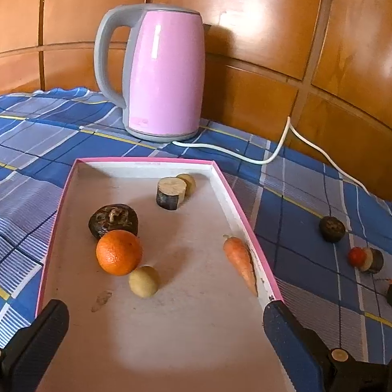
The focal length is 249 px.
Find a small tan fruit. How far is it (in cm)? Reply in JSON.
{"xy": [143, 281], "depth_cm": 18.9}
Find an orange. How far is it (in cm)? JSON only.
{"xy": [119, 252], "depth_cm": 19.2}
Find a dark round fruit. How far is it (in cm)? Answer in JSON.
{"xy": [113, 221], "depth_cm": 22.8}
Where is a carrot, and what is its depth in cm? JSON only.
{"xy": [241, 261], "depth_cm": 22.1}
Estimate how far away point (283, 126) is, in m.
0.472
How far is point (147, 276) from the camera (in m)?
0.190
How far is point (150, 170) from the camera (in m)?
0.317
